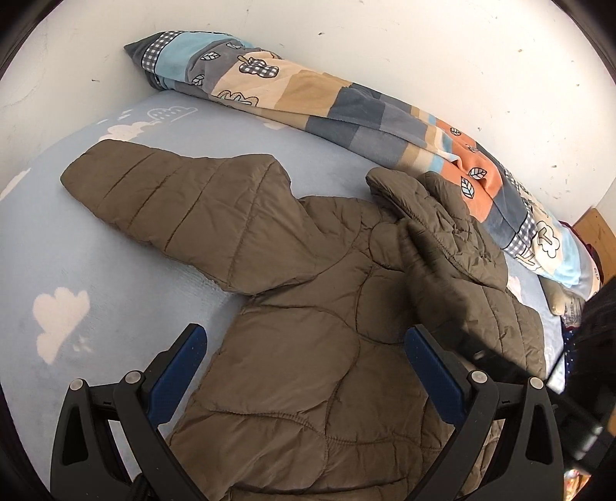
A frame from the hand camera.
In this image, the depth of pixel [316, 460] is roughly 123 mm.
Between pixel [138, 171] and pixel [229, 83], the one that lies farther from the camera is pixel [229, 83].
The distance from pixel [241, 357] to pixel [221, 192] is 164 mm.
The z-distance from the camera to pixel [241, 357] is 160 mm.
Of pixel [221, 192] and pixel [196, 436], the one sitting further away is pixel [221, 192].
